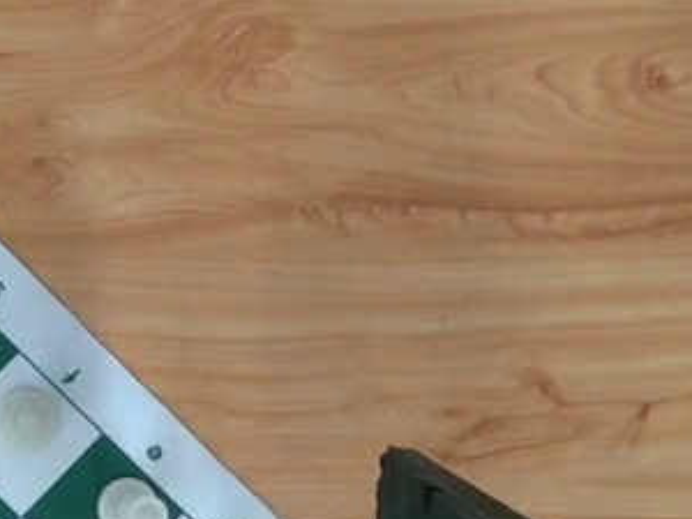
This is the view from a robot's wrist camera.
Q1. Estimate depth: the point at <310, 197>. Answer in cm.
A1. Around 35 cm.

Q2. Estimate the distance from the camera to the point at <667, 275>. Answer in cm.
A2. It's roughly 39 cm from the lens.

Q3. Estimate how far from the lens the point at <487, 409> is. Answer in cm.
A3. About 36 cm from the camera.

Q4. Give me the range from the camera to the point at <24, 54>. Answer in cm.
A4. About 32 cm.

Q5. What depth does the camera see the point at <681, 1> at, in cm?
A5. Roughly 41 cm from the viewpoint.

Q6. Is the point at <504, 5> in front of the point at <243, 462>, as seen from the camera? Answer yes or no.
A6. no

